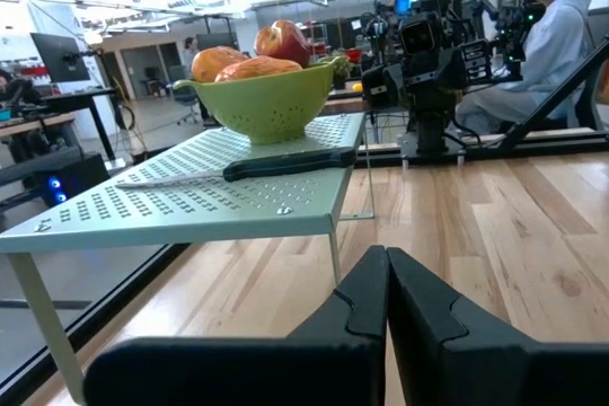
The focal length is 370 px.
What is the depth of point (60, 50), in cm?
308.6
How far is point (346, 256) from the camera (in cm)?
44.3
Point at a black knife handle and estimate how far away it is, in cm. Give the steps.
Pixel: (309, 161)
Edge pixels: (223, 172), (355, 156)
Size in pixels = √((355 - 223)² + (172 - 156)²) = 133 px
True size ≈ 10.4 cm
Distance from the camera = focal length · true size / size in pixels = 370 · 10.4 / 133 = 28.9 cm
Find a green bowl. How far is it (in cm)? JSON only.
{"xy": [266, 106], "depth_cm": 34.8}
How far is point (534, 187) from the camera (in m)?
0.565
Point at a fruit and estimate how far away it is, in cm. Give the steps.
Pixel: (282, 44)
Edge pixels: (259, 33), (308, 47)
Size in pixels = √((308 - 259)² + (47 - 33)²) = 51 px
True size ≈ 5.9 cm
Distance from the camera = focal length · true size / size in pixels = 370 · 5.9 / 51 = 42.8 cm
